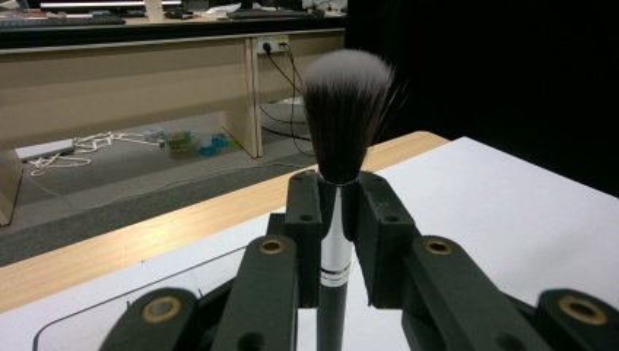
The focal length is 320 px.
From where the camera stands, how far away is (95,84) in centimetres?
118.8

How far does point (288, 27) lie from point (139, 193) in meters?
1.020

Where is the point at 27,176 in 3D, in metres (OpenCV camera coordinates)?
(-1.425, 0.005, 1.585)

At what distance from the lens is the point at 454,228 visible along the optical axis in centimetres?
40.3

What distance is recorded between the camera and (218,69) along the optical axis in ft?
4.639

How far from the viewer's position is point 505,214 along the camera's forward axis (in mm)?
432

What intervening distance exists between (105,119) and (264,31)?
0.753m

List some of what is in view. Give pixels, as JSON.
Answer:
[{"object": "makeup brush", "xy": [340, 125]}]

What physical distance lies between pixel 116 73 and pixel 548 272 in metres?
1.408

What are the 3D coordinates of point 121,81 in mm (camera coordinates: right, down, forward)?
(-728, -365, 1222)

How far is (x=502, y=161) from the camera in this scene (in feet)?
1.842

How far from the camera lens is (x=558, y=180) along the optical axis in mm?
515

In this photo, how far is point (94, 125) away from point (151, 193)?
1.268 feet

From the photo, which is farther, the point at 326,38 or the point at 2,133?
the point at 326,38

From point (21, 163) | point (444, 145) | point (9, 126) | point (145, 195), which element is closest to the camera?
point (444, 145)

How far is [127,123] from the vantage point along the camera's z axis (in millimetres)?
1318

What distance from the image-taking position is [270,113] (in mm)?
2330

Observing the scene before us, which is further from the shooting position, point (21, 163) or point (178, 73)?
point (21, 163)
